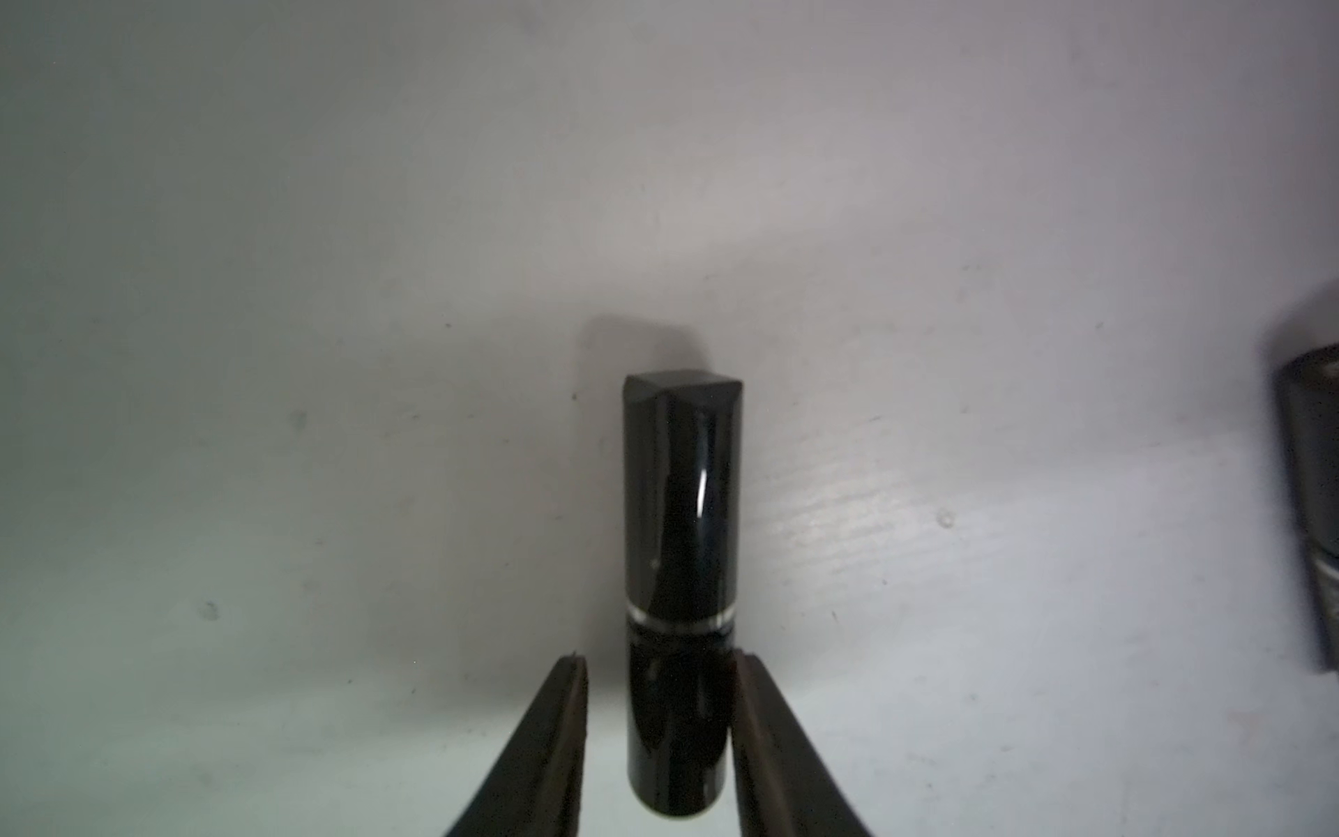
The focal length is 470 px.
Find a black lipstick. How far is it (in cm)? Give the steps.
Location: (699, 562)
Edges: (625, 591), (734, 594)
Apparent size = sqrt((734 - 625)^2 + (594 - 591)^2) = 109 px
Physical size: about 1.9 cm
Distance from the camera = focal length * physical size / apparent size = 470 * 1.9 / 109 = 8.2 cm
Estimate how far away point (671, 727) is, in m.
0.08
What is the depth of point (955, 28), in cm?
7.4
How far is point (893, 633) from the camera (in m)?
0.10
